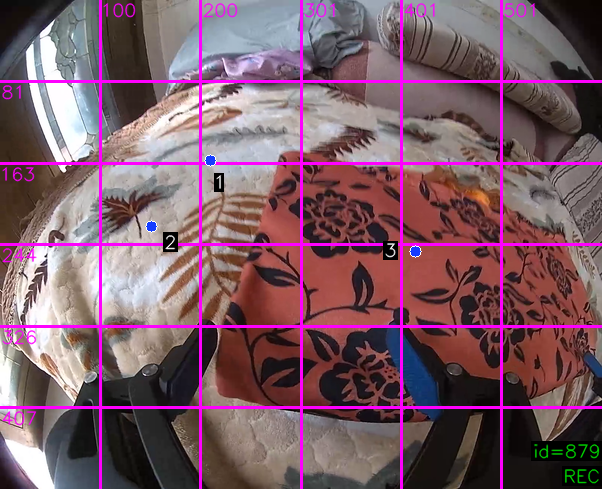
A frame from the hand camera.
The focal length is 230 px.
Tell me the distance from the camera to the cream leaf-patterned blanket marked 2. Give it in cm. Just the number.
19.4
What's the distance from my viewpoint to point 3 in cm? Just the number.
16.3
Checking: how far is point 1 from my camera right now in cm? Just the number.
27.2
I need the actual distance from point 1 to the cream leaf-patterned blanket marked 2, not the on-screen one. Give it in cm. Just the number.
12.9
